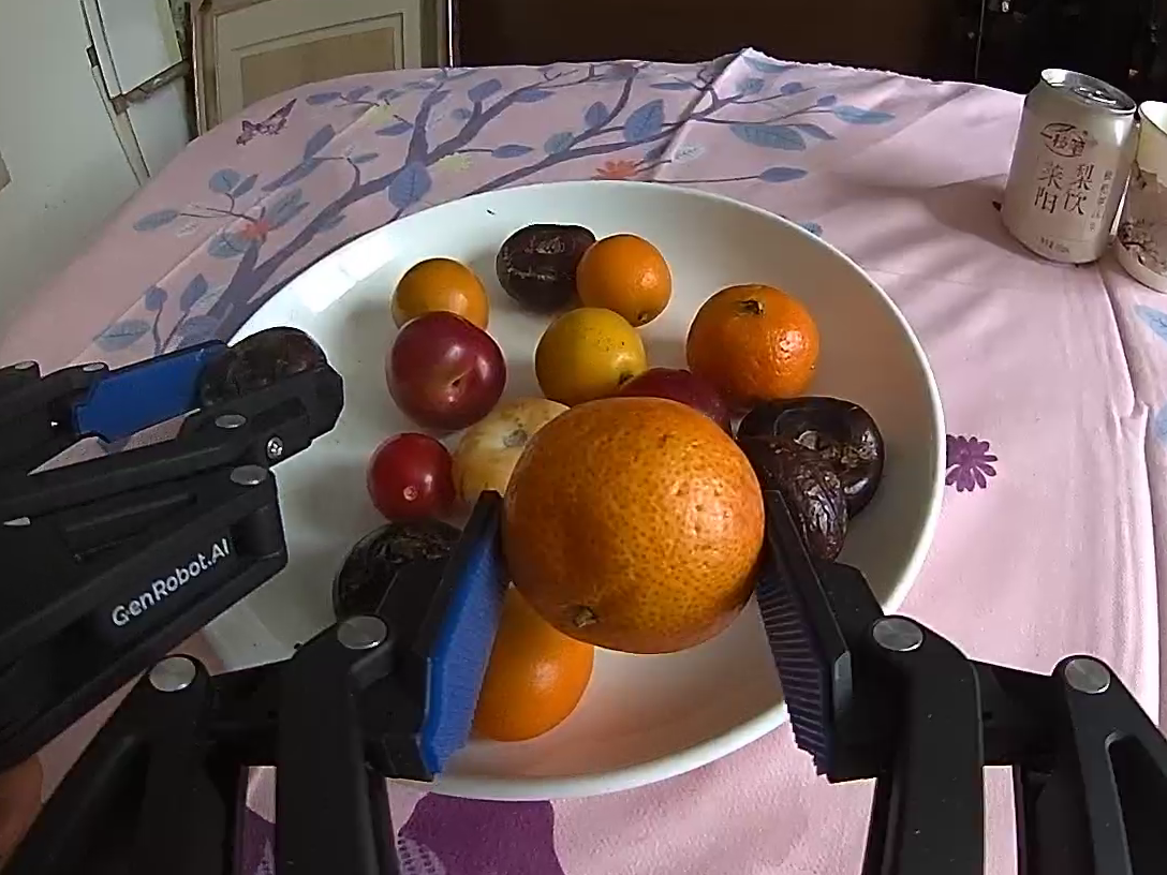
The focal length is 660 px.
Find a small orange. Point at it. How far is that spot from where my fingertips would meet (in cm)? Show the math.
Where the fingertips would meet: at (637, 524), depth ≈ 12.9 cm
Small orange: at (625, 276), depth ≈ 24.6 cm
Ahead = object depth - fingertip depth = 24.6 - 12.9 = 11.7 cm
Right of the fingertips ≈ -0.4 cm
Down from the fingertips ≈ -6.1 cm
Distance = sqrt(ahead^2 + right^2 + down^2) = sqrt(11.7^2 + (-0.4)^2 + (-6.1)^2) = 13.2 cm
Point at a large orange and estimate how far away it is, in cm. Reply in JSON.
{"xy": [631, 503], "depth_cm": 9.6}
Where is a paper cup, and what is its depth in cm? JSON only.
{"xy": [1155, 247], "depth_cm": 25.6}
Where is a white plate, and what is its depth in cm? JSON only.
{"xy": [655, 716], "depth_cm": 13.9}
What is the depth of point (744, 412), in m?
0.210
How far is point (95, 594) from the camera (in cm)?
6.4
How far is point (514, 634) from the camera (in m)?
0.134
